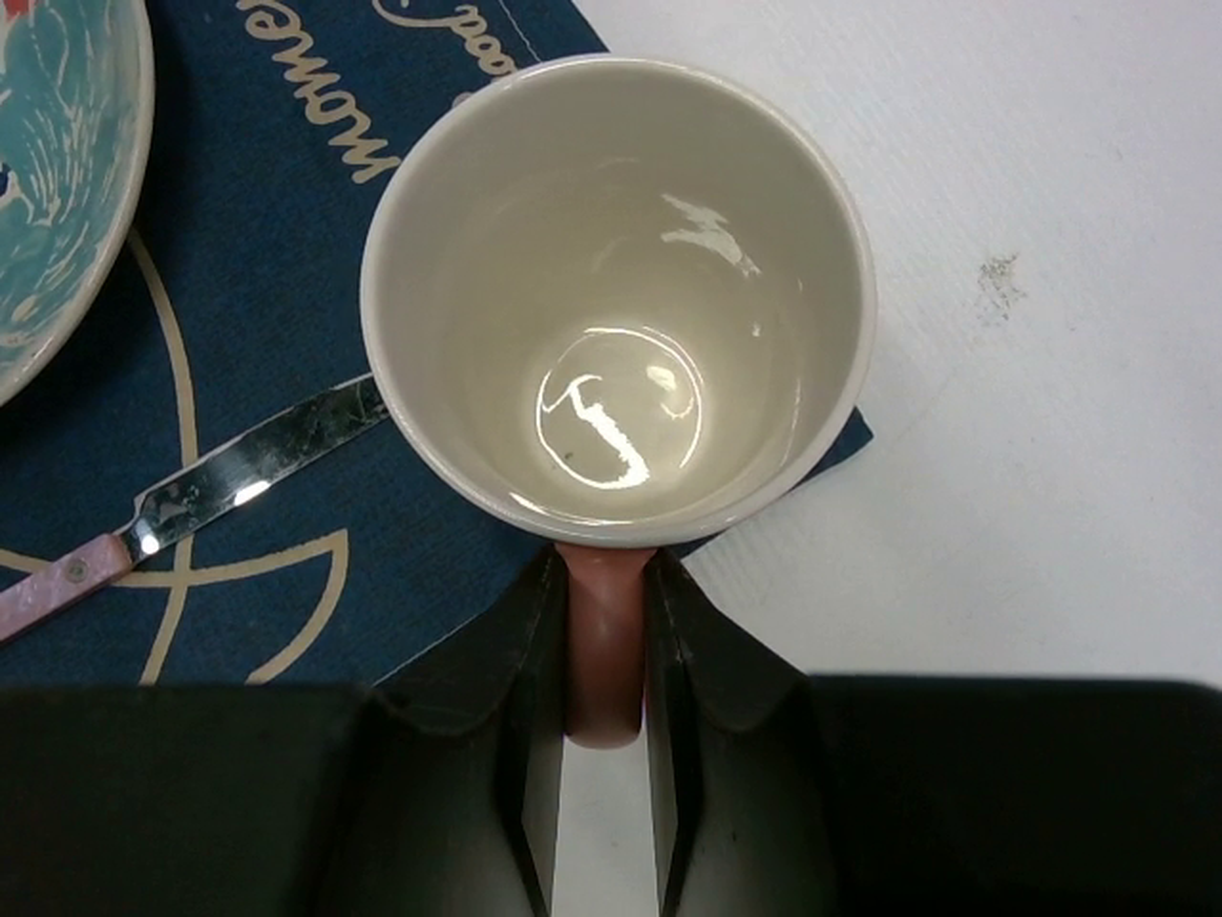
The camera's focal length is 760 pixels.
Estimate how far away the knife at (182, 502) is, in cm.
21.9
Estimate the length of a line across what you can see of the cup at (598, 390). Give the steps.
Actual span ≈ 7.8 cm
Edge pixels: (443, 477), (865, 241)
Span in the image = √((865 - 443)² + (477 - 241)²) = 484 px
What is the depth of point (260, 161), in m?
0.221
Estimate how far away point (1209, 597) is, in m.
0.221
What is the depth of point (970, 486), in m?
0.221
